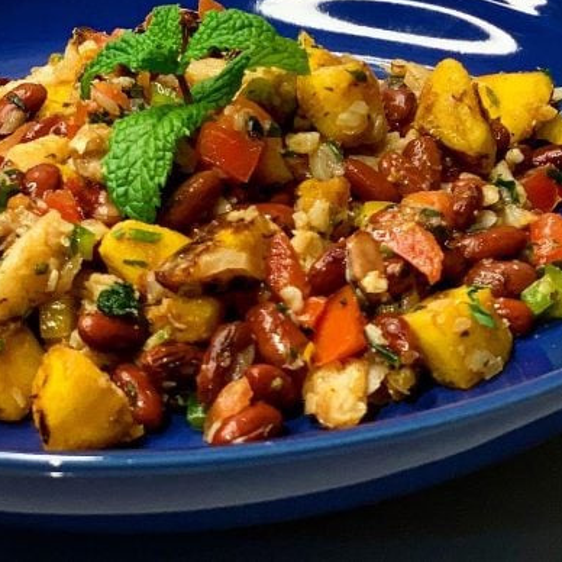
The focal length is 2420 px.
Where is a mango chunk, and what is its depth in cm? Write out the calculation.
Pixel: (78, 404)
Endpoints: (41, 361), (118, 443)
Span in the image = √((118 - 41)² + (443 - 361)²) = 112 px
Physical span ≈ 2.0 cm
Distance = focal length · physical span / span in the image = 2420 · 2.0 / 112 = 43.2 cm
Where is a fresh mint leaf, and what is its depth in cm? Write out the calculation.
Pixel: (160, 142)
Endpoints: (112, 197), (241, 55)
Span in the image = √((241 - 112)² + (197 - 55)²) = 192 px
Physical span ≈ 3.8 cm
Distance = focal length · physical span / span in the image = 2420 · 3.8 / 192 = 47.9 cm
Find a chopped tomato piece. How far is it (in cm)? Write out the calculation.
Pixel: (339, 328)
Endpoints: (330, 362), (349, 286)
Span in the image = √((349 - 330)² + (362 - 286)²) = 78 px
Physical span ≈ 1.5 cm
Distance = focal length · physical span / span in the image = 2420 · 1.5 / 78 = 46.5 cm
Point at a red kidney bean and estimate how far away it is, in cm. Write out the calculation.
Pixel: (223, 359)
Endpoints: (200, 400), (245, 323)
Span in the image = √((245 - 200)² + (400 - 323)²) = 89 px
Physical span ≈ 1.6 cm
Distance = focal length · physical span / span in the image = 2420 · 1.6 / 89 = 43.5 cm
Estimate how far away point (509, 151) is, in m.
0.529
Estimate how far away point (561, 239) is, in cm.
49.4
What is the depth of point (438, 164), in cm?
51.0
